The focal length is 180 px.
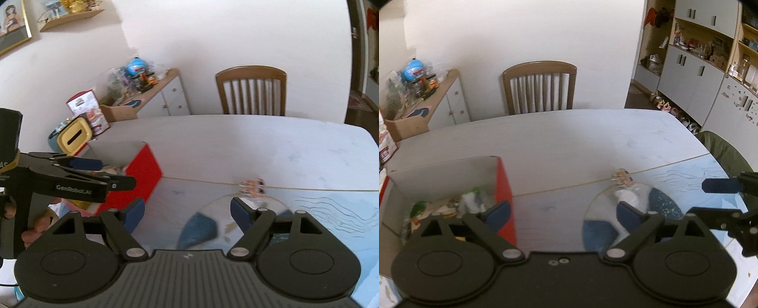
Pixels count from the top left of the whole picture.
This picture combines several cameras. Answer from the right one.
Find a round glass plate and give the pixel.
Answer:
[661,201]

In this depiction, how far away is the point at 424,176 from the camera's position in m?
0.26

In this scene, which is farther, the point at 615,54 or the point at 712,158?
the point at 615,54

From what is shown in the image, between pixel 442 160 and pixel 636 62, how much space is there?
3.09 m

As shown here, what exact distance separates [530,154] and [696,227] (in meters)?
0.40

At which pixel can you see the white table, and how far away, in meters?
[569,140], 0.474 meters

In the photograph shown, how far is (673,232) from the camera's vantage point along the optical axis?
74 millimetres

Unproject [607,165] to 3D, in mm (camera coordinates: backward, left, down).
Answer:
(-421, -104, 8)

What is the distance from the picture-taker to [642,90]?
8.374 ft

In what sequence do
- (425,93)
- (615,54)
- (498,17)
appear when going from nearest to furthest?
(425,93) → (498,17) → (615,54)

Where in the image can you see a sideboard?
(438,102)

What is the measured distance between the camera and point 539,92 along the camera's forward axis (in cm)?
107.0

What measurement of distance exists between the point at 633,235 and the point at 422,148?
1.990 ft

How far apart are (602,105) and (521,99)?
0.67 m

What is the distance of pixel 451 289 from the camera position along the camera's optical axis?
0.112 feet

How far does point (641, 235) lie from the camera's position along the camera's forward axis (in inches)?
2.76

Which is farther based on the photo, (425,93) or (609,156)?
(425,93)

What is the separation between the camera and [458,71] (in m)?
0.84

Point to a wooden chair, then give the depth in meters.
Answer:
[540, 88], 1.065 meters

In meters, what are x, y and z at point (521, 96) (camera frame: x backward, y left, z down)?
(-1.027, 0.273, -0.402)

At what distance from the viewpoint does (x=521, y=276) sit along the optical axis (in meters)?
0.05
